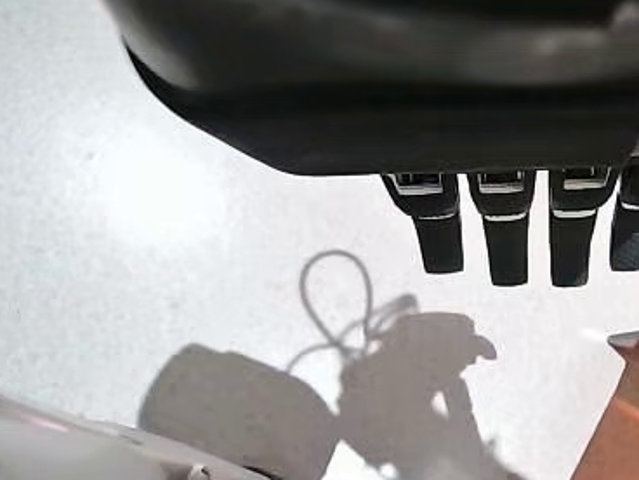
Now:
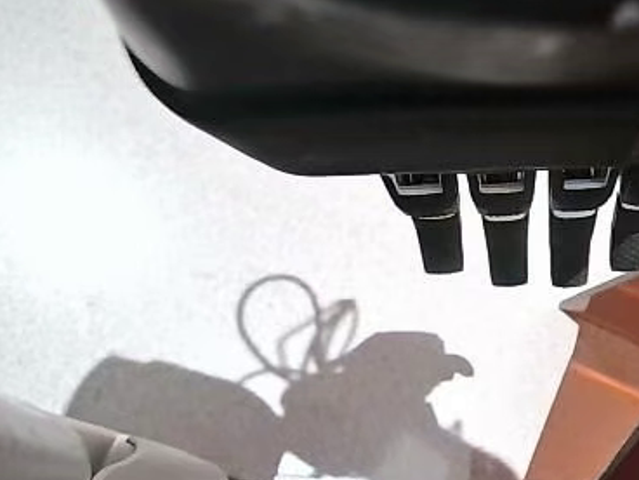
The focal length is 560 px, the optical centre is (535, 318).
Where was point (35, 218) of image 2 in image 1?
[132, 220]
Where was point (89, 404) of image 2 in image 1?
[163, 398]
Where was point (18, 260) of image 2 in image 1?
[114, 258]
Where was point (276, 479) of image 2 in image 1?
out of view
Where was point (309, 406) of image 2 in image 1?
[359, 417]
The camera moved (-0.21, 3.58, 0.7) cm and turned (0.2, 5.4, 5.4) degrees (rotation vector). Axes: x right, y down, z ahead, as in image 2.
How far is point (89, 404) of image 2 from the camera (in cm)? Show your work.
Same point in image 1: (163, 398)
Lens distortion: small
Corrected for the turn = (163, 398) rotated by (-0.2, -5.4, -5.4) degrees = (92, 445)
Shift in y = 445 - 404 = 41 px
Pixels from centre = 445 - 318 = 127 px
Depth = (focal length * move down - pixels from centre * move ahead) / shift = (560 * 3.58 - 127 * 0.7) / 41 = (2004.8 - 88.9) / 41 = 1915.9 / 41 = 46.7 cm
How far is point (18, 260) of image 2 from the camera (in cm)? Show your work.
Same point in image 1: (114, 258)
Lens distortion: small
Corrected for the turn = (114, 258) rotated by (-0.2, -5.4, -5.4) degrees = (21, 301)
Shift in y = 301 - 260 = 41 px
Pixels from centre = 301 - 318 = -17 px
Depth = (focal length * move down - pixels from centre * move ahead) / shift = (560 * 3.58 - (-17) * 0.7) / 41 = (2004.8 - (-11.9)) / 41 = 2016.7 / 41 = 49.2 cm
